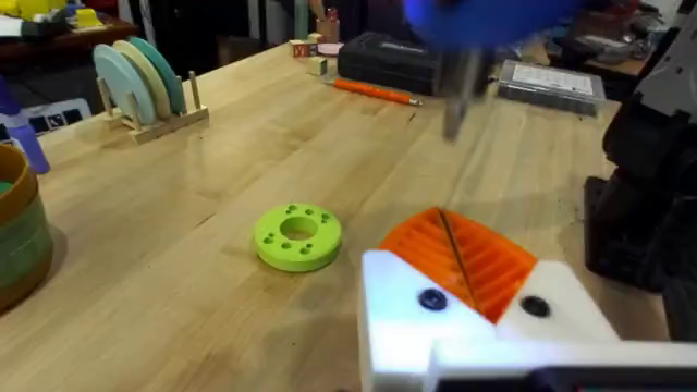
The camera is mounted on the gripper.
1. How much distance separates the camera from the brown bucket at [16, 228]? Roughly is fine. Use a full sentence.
From the lens, the brown bucket at [16, 228] is about 308 mm away.
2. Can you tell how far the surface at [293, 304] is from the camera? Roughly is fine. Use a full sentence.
In camera coordinates, the surface at [293, 304] has a depth of 350 mm.
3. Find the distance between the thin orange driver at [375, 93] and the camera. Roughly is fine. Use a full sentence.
From the viewpoint of this photo, the thin orange driver at [375, 93] is 756 mm away.
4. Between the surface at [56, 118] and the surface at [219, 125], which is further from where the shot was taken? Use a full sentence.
Of the surface at [219, 125] and the surface at [56, 118], the one sitting further away is the surface at [56, 118].
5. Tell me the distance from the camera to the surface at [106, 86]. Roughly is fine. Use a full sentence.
Measured from the camera, the surface at [106, 86] is 565 mm away.
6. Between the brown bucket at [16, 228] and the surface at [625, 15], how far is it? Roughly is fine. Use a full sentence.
Between the surface at [625, 15] and the brown bucket at [16, 228], the distance is 1706 mm.
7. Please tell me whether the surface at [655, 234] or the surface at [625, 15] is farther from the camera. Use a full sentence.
Depth comparison of the surface at [655, 234] and the surface at [625, 15]: the farther is the surface at [625, 15].
